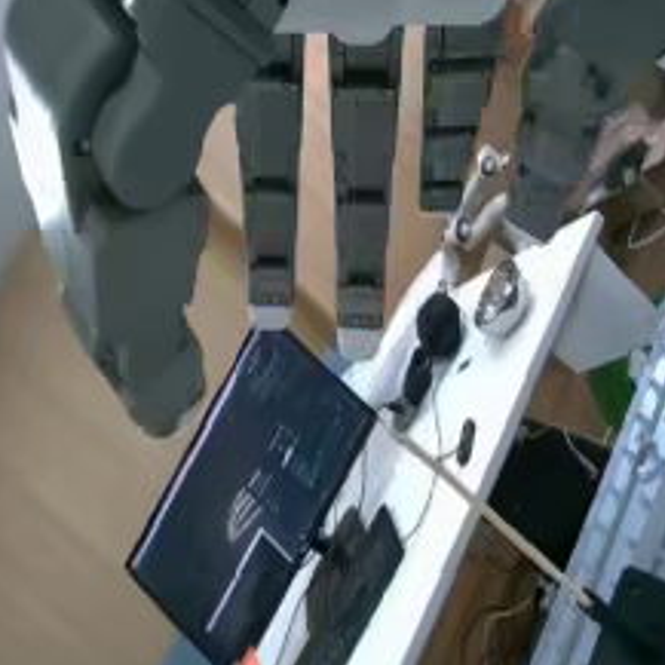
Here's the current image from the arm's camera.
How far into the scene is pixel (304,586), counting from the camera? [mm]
1065mm.
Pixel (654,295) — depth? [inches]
63.3in.
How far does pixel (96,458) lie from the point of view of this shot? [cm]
253.7cm.
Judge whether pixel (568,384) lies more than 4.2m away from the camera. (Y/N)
N.
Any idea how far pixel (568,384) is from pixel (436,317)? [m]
1.118m.
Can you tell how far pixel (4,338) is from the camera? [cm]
249.9cm.
